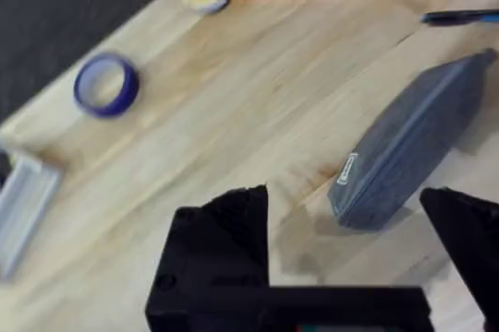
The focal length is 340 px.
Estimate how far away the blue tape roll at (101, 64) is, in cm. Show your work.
Actual size ≈ 9.6 cm
Opposite edges: (90, 113), (123, 58)
Size in pixels = √((123 − 90)² + (113 − 58)²) = 64 px
Depth = focal length × actual size ÷ size in pixels = 340 × 9.6 ÷ 64 = 51.0 cm
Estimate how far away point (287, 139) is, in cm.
45.1
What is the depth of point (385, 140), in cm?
33.0
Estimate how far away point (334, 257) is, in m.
0.407
